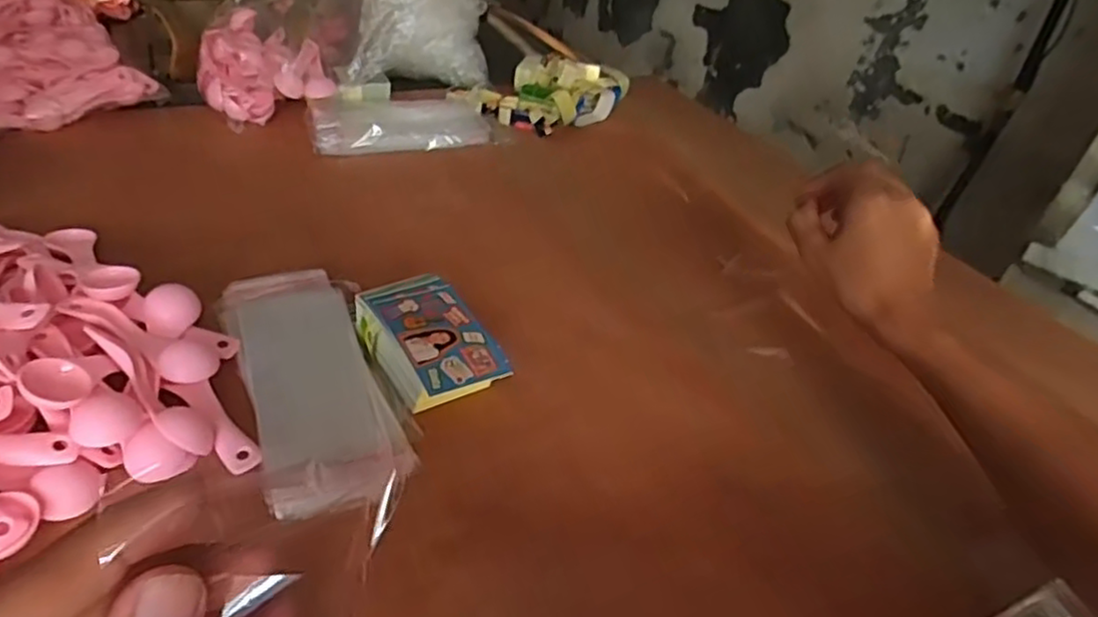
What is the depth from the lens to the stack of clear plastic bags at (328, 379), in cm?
47.7
